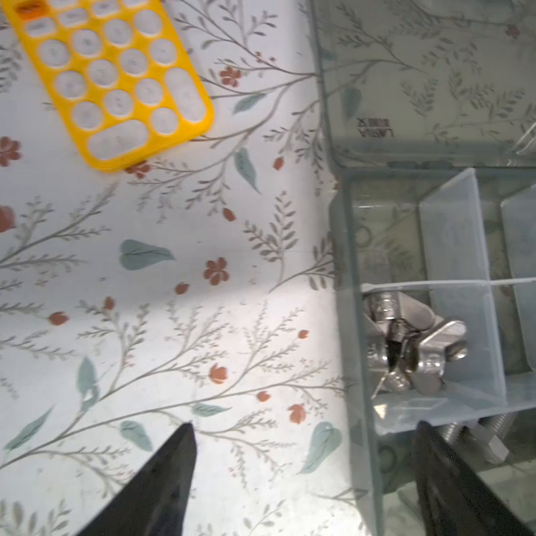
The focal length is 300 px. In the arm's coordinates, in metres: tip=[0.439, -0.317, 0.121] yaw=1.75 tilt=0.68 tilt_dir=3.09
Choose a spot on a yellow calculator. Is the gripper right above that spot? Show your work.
Yellow calculator: pixel (114, 68)
Going straight down, the gripper lands at: (271, 385)
Gap right in the picture: about -0.103 m
Gap up in the picture: about 0.182 m
Picture right, in the arm's axes = (cos(yaw), sin(yaw)) = (cos(1.75), sin(1.75)) = (-0.178, 0.984)
Picture up, in the arm's axes = (-sin(yaw), cos(yaw)) = (-0.984, -0.178)
Move = gap right * picture right + gap up * picture up = -0.103 * (-0.178, 0.984) + 0.182 * (-0.984, -0.178) = (-0.161, -0.134) m
Target = tip + move = (0.439, -0.317) + (-0.161, -0.134) = (0.278, -0.451) m
Length of the move = sqrt((-0.161)^2 + (-0.134)^2) = 0.209 m
Lined up (within 0.02 m)? 0.209 >= 0.02, so no
